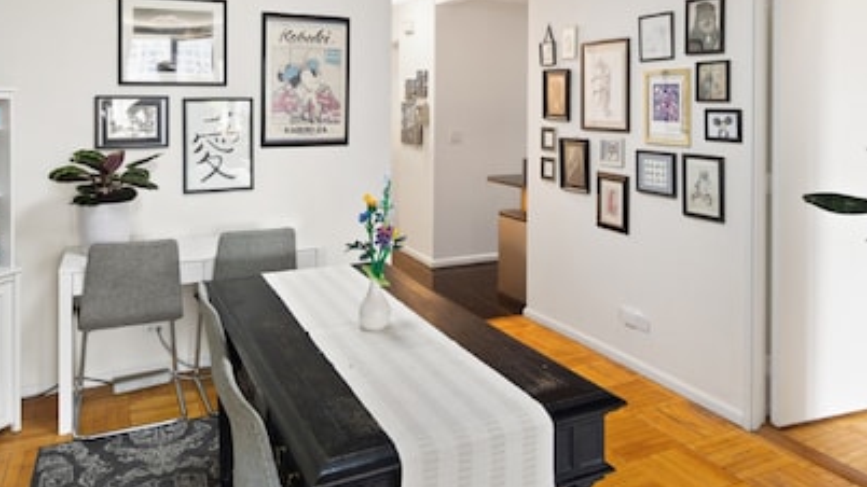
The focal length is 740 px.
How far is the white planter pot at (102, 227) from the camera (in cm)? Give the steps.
Endpoints: (77, 224), (134, 224)
Real span ≈ 28.5 cm
Span in pixels = 134 − 77 = 57 px
Depth = focal length × real span ÷ span in pixels = 740 × 28.5 ÷ 57 = 370.0 cm
